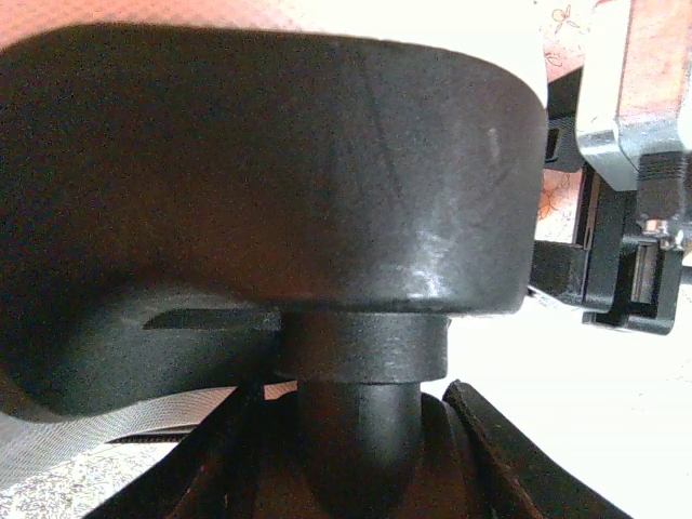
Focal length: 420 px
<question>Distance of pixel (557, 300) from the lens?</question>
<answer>About 15.0 cm.</answer>
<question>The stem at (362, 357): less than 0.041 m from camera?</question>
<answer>No.</answer>
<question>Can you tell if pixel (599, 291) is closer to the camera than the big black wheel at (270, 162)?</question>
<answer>No.</answer>
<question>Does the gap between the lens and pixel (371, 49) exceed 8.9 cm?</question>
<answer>No.</answer>
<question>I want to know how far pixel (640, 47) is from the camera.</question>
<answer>About 9.6 cm.</answer>
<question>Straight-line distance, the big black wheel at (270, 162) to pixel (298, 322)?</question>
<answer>About 2.5 cm.</answer>
